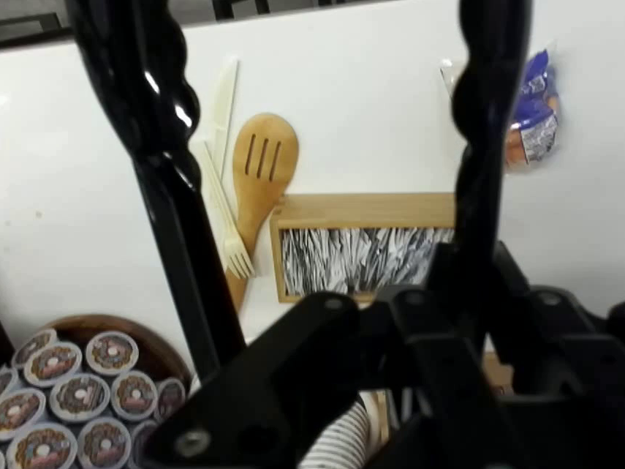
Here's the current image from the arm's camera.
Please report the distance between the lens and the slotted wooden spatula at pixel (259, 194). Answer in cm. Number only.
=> 52.0
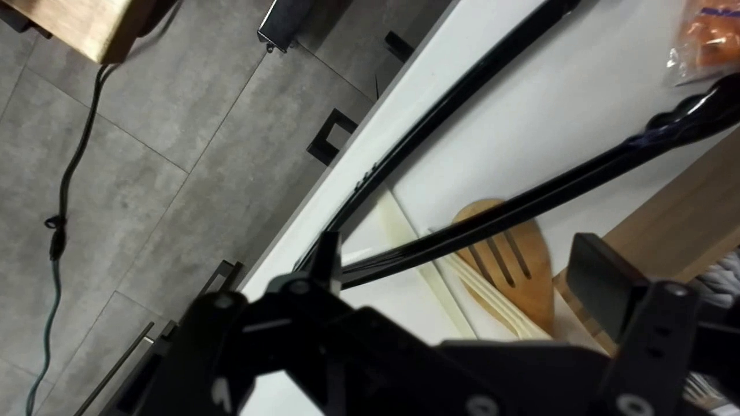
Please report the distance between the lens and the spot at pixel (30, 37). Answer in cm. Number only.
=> 103.1
